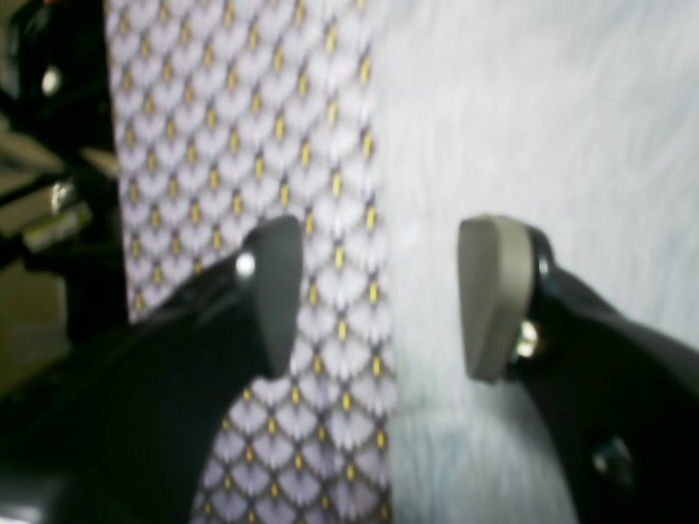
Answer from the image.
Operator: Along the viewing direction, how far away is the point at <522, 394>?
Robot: approx. 18.3 cm
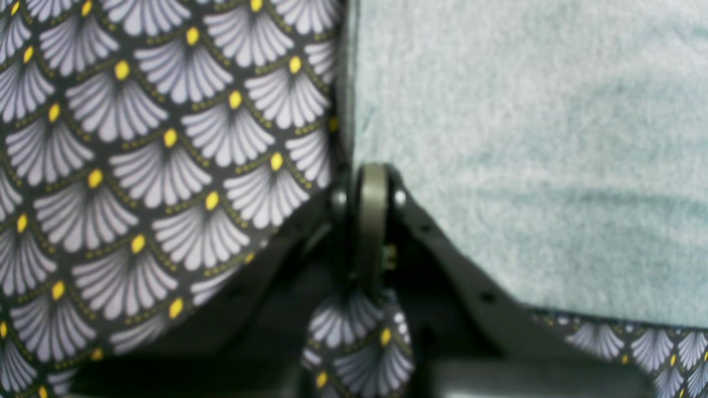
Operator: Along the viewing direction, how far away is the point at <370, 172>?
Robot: approx. 10.0 cm
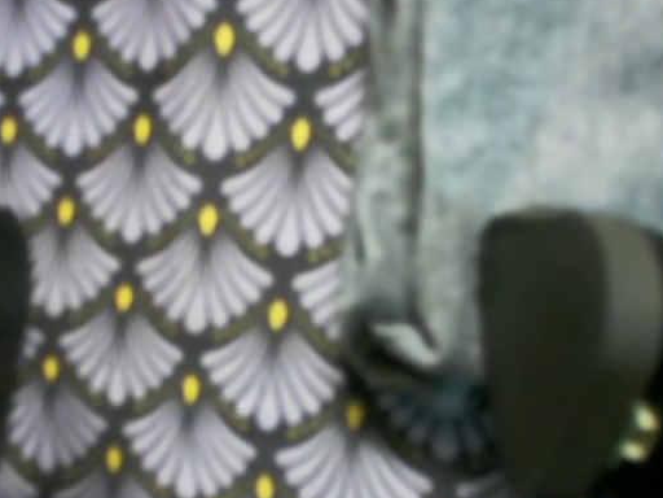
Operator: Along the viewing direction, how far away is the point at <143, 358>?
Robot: approx. 16.9 cm
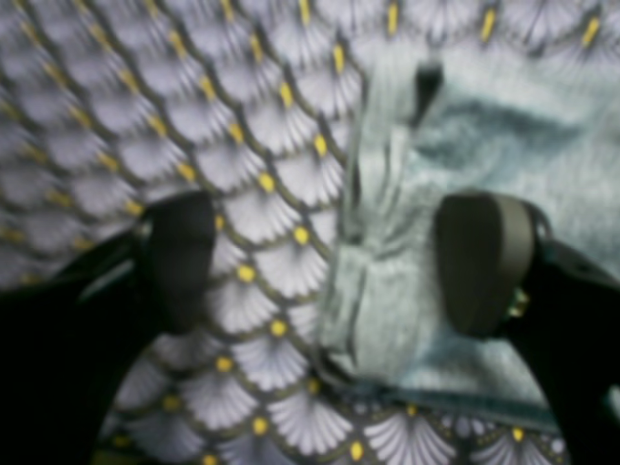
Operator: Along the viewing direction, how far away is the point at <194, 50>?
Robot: approx. 16.9 cm
